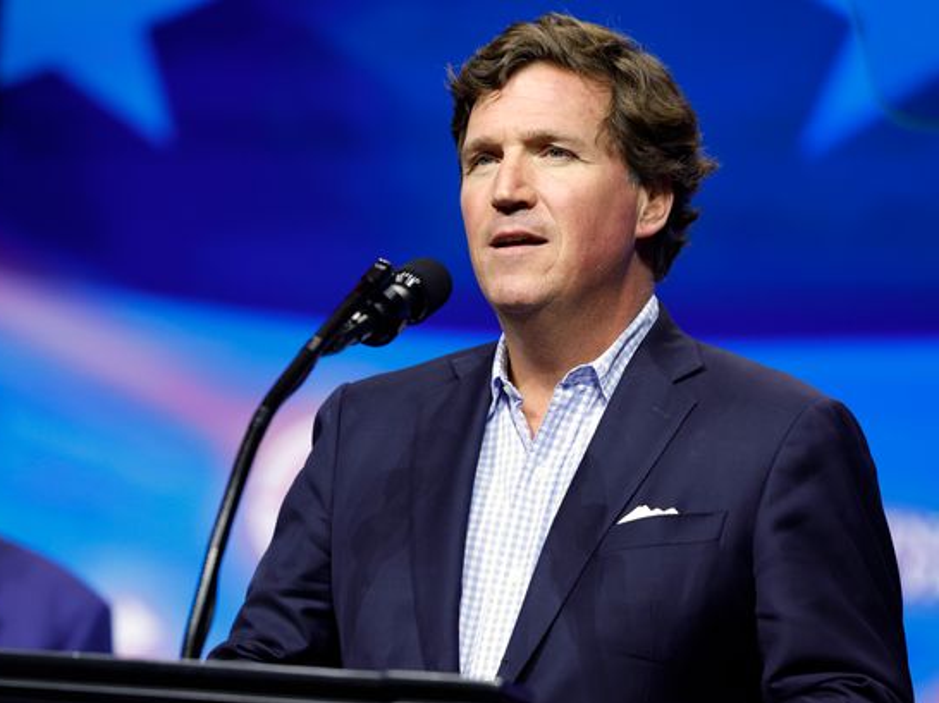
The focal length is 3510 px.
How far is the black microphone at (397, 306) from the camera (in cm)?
477.0
